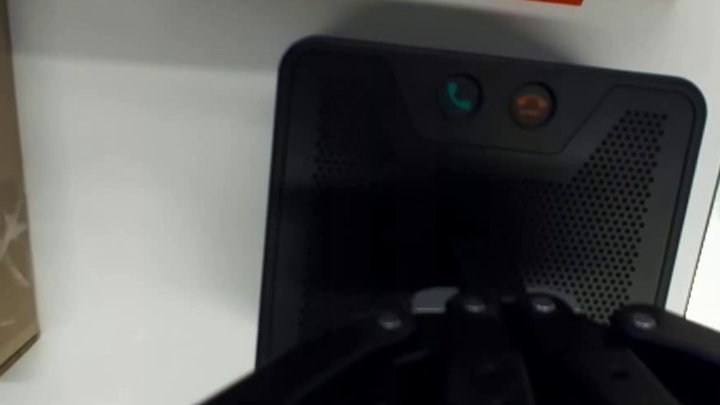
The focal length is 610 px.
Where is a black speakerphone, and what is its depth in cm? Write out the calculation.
Pixel: (463, 175)
Opposite edges: (268, 199), (680, 233)
Span in the image = sqrt((680 - 268)^2 + (233 - 199)^2) = 413 px
Real span: about 11.6 cm
Depth = focal length * real span / span in the image = 610 * 11.6 / 413 = 17.1 cm
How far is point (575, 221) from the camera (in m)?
0.17
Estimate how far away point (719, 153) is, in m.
0.24
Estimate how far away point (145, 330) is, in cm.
24.7
